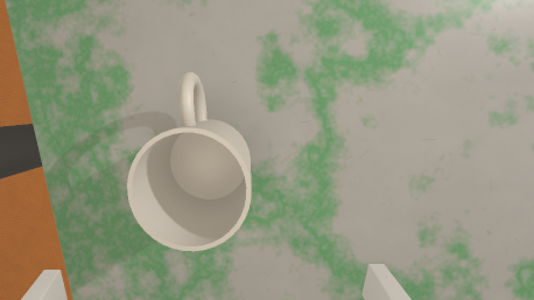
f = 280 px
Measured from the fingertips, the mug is 16 centimeters away.
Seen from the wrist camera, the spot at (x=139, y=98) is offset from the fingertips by 7 centimeters to the left.
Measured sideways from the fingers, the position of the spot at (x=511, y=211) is 25 centimeters to the right.
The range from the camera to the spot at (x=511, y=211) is 24 centimeters.
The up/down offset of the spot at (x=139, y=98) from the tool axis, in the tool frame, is 2 centimeters up.
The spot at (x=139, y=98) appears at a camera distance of 26 centimeters.
